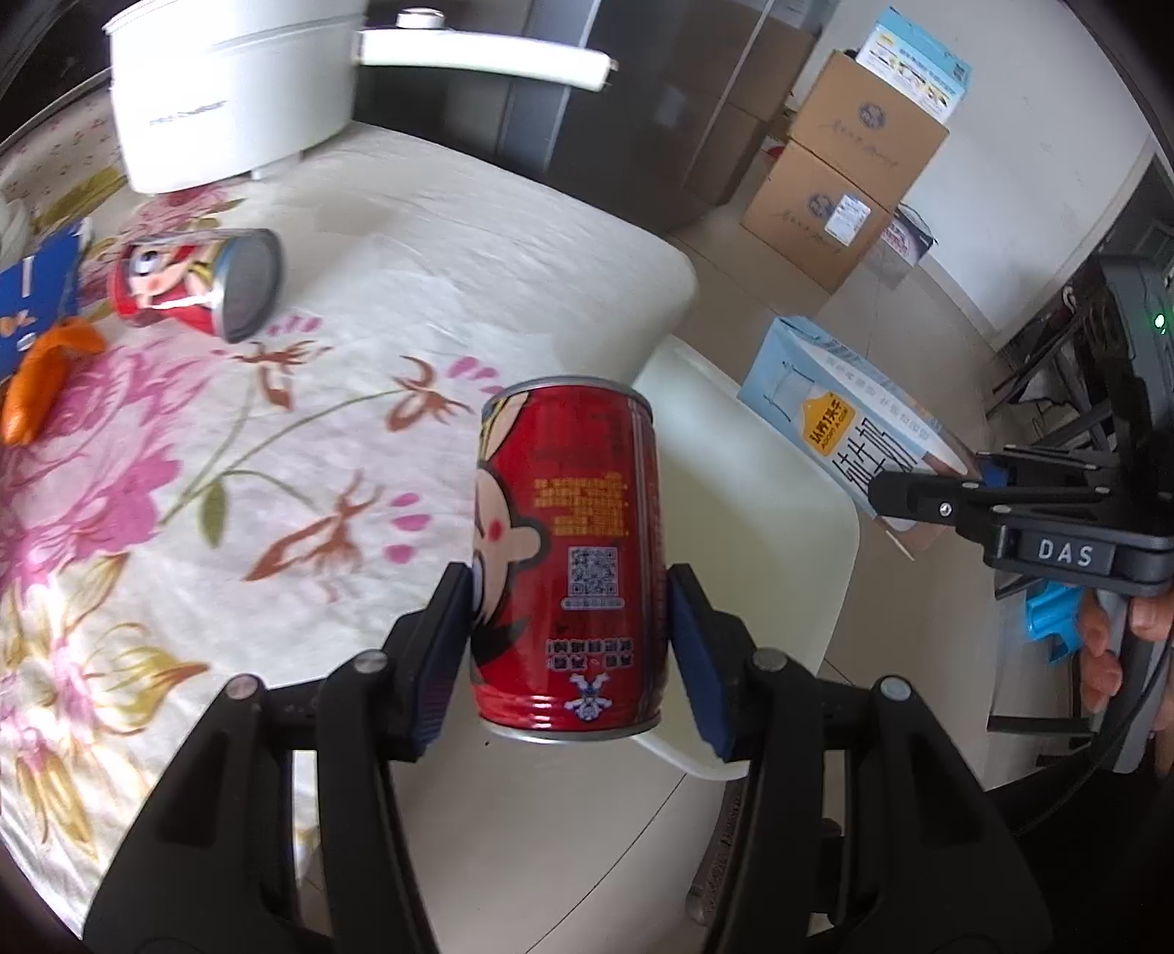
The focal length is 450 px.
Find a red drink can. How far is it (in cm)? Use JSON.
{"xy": [569, 643], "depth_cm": 8.8}
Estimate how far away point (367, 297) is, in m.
0.187
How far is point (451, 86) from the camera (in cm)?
35.9
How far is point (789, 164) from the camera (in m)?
0.839
